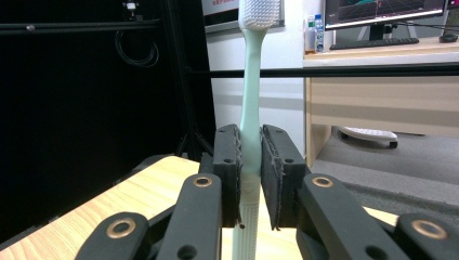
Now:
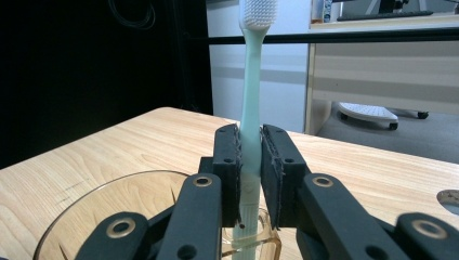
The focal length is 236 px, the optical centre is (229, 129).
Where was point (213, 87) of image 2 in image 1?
[216, 114]
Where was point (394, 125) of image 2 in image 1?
[394, 143]
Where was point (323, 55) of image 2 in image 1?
[319, 83]
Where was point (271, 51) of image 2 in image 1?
[269, 80]
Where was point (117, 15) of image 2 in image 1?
[123, 56]
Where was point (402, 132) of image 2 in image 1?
[402, 150]
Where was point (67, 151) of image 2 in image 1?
[87, 210]
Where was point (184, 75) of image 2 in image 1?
[187, 105]
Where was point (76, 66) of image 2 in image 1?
[86, 106]
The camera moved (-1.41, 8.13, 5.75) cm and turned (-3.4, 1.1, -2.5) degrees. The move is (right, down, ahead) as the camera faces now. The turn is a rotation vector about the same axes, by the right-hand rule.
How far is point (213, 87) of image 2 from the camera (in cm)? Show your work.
Same point in image 1: (216, 114)
Lens distortion: small
Without the rotation = (216, 114) rotated by (3.4, -1.1, 2.5) degrees = (212, 99)
Shift in y = 99 − 87 = 12 px
Pixels from centre = 99 − 129 = -30 px
Depth = (focal length × move down − pixels from centre × move ahead) ÷ shift = (236 × 8.13 − (-30) × 5.75) ÷ 12 = (1918.68 − (-172.5)) ÷ 12 = 2091.18 ÷ 12 = 174.3 cm
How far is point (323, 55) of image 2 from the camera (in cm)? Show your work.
Same point in image 1: (319, 83)
Lens distortion: small
Without the rotation = (319, 83) rotated by (3.4, -1.1, 2.5) degrees = (317, 73)
Shift in y = 73 − 55 = 18 px
Pixels from centre = 73 − 129 = -56 px
Depth = (focal length × move down − pixels from centre × move ahead) ÷ shift = (236 × 8.13 − (-56) × 5.75) ÷ 18 = (1918.68 − (-322)) ÷ 18 = 2240.68 ÷ 18 = 124.5 cm
